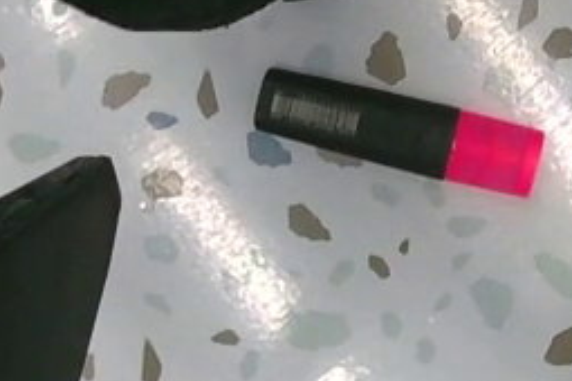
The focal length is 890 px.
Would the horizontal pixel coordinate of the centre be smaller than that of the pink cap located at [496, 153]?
yes
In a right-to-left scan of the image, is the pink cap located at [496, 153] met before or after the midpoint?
before
